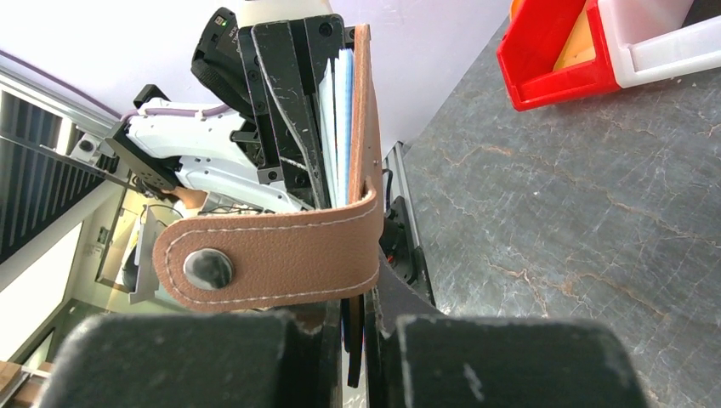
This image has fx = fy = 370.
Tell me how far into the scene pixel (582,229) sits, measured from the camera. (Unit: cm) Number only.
28.4

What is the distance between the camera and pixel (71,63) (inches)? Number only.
28.0

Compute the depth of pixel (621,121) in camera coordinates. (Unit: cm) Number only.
29.9

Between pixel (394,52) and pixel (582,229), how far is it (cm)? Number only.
52.8

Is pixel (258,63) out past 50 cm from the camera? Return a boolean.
false

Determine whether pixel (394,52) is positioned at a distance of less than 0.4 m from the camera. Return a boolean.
false

